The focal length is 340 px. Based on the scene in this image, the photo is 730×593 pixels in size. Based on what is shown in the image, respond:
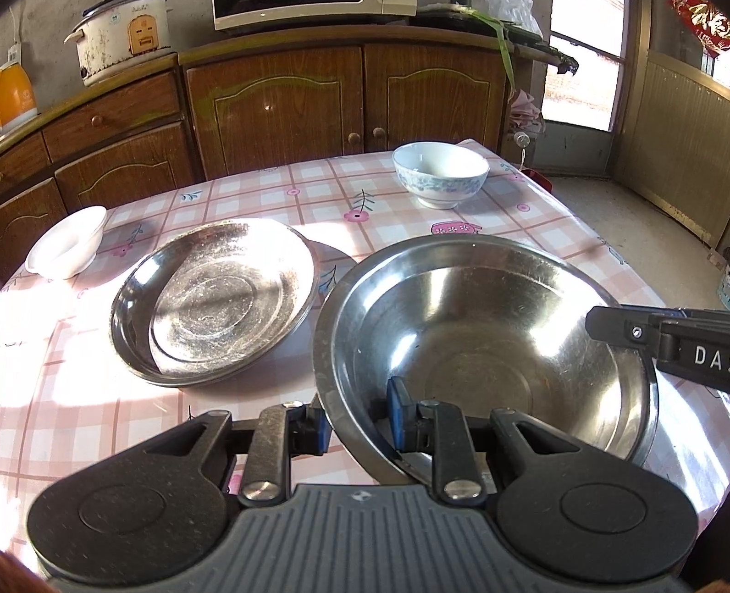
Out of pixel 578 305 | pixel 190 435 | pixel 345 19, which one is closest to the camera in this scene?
pixel 190 435

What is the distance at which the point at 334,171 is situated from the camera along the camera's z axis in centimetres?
53.3

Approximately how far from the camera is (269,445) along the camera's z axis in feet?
0.253

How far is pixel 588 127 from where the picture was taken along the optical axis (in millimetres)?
1554

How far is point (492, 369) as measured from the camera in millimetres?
181

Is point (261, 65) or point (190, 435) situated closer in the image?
point (190, 435)

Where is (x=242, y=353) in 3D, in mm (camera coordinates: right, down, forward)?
(-101, 46, 268)

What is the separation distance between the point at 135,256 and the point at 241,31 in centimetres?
60.5

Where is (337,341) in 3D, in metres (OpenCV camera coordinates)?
(-0.011, 0.018, 0.138)

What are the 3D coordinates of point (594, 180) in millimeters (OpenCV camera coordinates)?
(1458, -751, 1724)

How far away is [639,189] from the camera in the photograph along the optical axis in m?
1.601

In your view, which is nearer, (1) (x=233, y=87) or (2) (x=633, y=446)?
(2) (x=633, y=446)

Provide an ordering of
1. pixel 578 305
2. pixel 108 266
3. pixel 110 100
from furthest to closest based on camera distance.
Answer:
pixel 110 100 > pixel 108 266 > pixel 578 305

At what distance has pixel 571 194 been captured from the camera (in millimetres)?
1538

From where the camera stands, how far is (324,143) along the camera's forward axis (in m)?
0.722

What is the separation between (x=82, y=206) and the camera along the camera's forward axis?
61.5cm

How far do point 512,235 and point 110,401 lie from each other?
48.0 cm

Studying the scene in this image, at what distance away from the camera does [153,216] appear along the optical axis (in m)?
0.458

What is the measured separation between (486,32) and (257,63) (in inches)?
21.34

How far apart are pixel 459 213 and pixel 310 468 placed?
36.7 centimetres

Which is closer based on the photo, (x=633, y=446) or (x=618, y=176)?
(x=633, y=446)

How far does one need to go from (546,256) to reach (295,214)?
33.5 cm

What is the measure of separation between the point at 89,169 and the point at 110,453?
0.726 m
